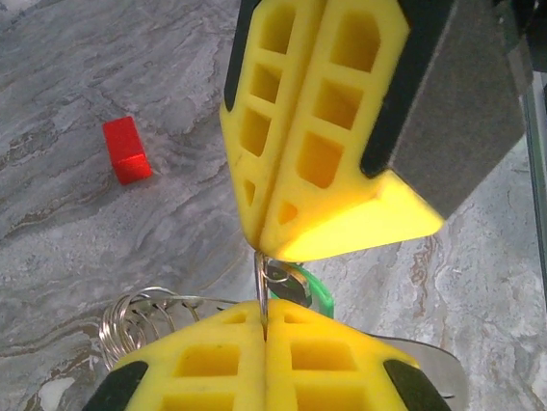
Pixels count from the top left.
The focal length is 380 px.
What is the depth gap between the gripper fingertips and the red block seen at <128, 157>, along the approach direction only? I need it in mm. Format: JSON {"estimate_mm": 238}
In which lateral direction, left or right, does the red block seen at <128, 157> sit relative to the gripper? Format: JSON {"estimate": "left"}
